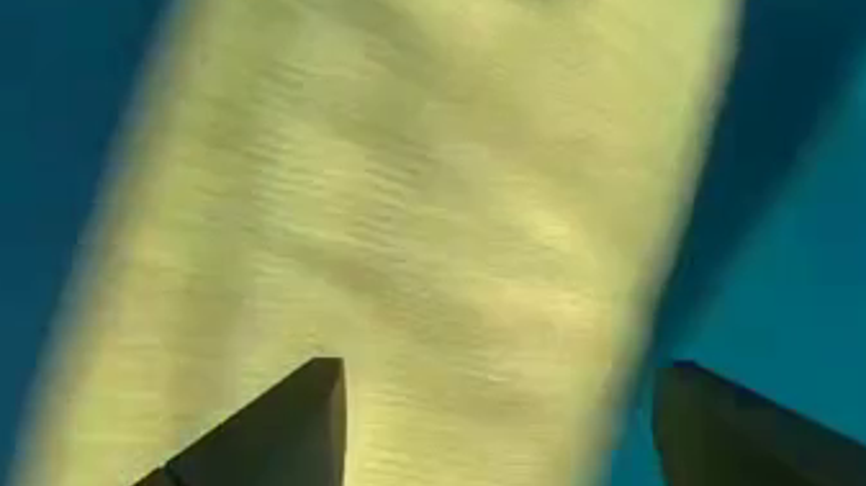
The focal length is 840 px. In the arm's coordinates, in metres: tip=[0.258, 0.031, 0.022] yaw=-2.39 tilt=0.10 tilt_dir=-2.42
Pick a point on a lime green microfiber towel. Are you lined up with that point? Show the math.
Lime green microfiber towel: at (425, 201)
Where the gripper would land: (496, 314)
Offset right in the image ≈ -0.011 m
Offset up in the image ≈ 0.019 m
Image right, in the arm's axes = (cos(yaw), sin(yaw)) = (cos(-2.39), sin(-2.39)) = (-0.731, -0.683)
Image up, in the arm's axes = (-sin(yaw), cos(yaw)) = (0.683, -0.731)
Move = offset right · image right + offset up · image up = -0.011 · (-0.731, -0.683) + 0.019 · (0.683, -0.731) = (0.021, -0.006) m
New position = tip + move = (0.258, 0.031) + (0.021, -0.006) = (0.279, 0.025) m
Distance to move = √(0.021² + (-0.006)²) = 0.022 m
Lined up (within 0.02 m)? 0.022 ≥ 0.02, so no
